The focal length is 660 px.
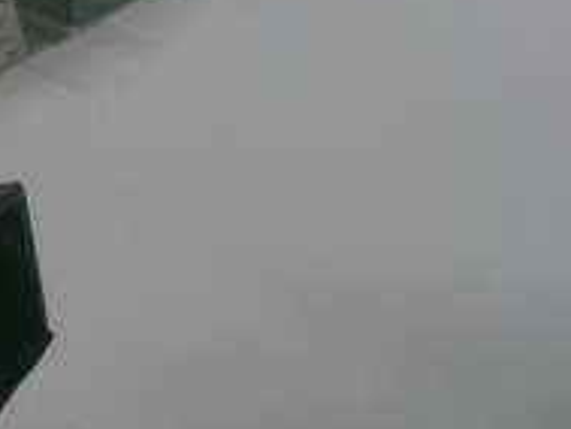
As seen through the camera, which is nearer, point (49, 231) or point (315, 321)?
point (315, 321)

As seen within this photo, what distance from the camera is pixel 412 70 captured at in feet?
0.848

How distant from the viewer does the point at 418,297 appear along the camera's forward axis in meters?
0.175

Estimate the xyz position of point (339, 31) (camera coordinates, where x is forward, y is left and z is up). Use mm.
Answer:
(282, -24, 78)

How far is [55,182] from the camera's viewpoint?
21.1cm

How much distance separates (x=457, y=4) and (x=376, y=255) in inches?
6.56

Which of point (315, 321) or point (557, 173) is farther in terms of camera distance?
point (557, 173)

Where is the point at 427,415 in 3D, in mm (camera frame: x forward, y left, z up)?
(150, -33, -46)

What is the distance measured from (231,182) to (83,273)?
5.4 cm

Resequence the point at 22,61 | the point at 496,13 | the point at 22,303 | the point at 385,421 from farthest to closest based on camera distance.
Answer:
the point at 496,13
the point at 22,61
the point at 385,421
the point at 22,303

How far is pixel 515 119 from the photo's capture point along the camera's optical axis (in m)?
0.234

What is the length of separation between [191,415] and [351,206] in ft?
0.267

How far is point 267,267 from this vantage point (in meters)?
0.184

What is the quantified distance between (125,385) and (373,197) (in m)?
0.093

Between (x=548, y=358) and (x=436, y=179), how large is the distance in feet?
0.232

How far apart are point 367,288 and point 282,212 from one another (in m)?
0.038

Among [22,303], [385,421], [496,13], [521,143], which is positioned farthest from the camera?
[496,13]

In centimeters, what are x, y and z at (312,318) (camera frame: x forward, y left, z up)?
(17.1, -0.7, -2.7)

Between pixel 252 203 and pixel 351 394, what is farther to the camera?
pixel 252 203

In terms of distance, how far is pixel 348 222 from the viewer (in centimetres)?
19.7

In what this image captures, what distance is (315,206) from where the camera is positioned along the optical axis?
20.2cm

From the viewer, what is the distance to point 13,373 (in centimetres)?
8.1

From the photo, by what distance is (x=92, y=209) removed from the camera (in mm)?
202
